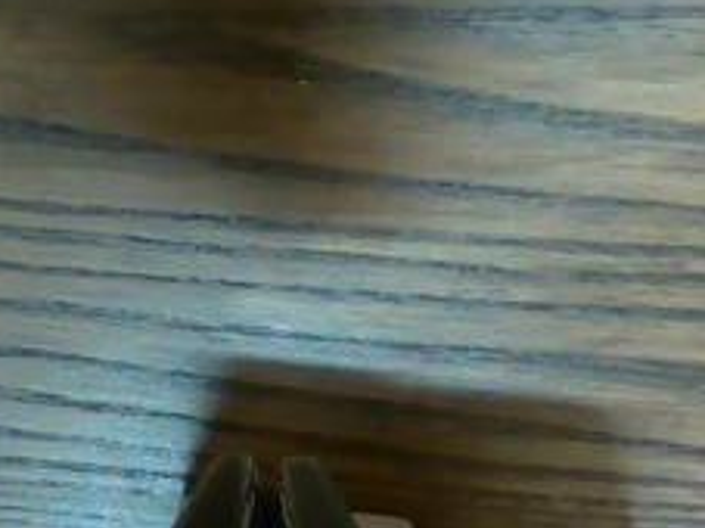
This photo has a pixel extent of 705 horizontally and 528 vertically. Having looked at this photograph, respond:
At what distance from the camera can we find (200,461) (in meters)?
0.135

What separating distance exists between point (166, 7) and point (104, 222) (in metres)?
0.028

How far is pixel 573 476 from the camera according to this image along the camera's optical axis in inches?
5.42

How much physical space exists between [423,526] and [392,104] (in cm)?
5.7

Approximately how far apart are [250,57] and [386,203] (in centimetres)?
2.4

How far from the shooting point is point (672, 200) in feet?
0.408

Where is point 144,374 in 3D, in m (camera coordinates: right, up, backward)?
(-0.027, -0.014, -0.130)

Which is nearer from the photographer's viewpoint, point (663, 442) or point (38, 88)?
point (38, 88)

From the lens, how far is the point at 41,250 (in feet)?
0.404

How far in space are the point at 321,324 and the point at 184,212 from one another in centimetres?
2.2

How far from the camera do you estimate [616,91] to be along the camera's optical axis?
11.9 cm

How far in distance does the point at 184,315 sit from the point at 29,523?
38 mm

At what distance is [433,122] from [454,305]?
0.024 m

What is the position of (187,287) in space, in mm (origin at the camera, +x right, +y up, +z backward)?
(-21, -3, -126)

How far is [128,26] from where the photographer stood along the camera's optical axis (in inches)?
4.47

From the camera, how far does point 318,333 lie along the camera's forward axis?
5.07 inches

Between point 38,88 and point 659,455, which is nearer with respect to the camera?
point 38,88

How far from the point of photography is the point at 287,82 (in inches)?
4.60

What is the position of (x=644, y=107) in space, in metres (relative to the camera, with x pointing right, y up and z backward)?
(0.034, 0.019, -0.120)

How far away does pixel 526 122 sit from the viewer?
12.0 centimetres
